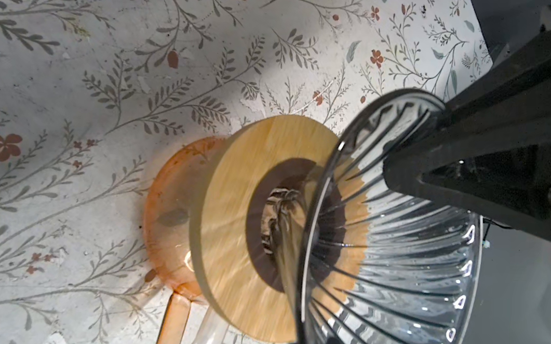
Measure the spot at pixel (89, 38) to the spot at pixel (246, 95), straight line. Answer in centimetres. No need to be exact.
11 cm

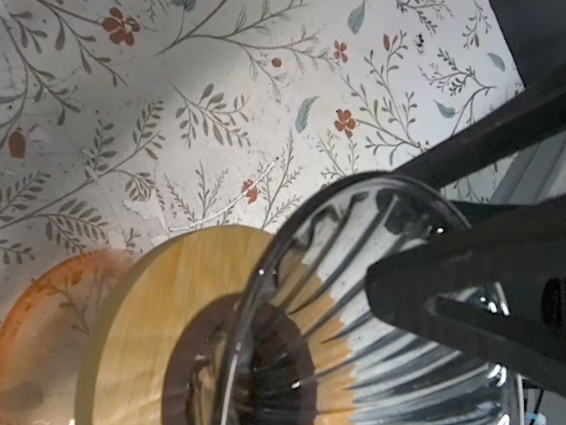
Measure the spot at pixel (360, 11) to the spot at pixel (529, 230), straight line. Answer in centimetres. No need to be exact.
32 cm

